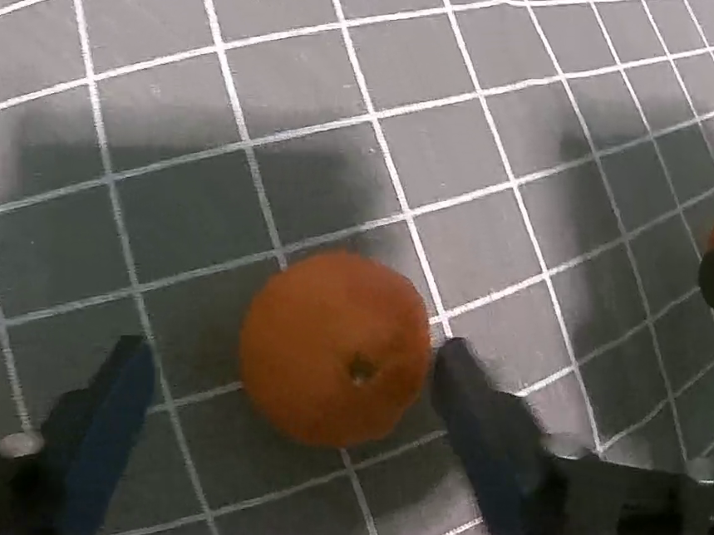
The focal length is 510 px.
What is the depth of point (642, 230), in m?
0.159
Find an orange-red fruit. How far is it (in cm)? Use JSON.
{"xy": [337, 341], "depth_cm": 9.8}
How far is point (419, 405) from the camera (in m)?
0.135
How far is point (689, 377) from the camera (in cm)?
14.3
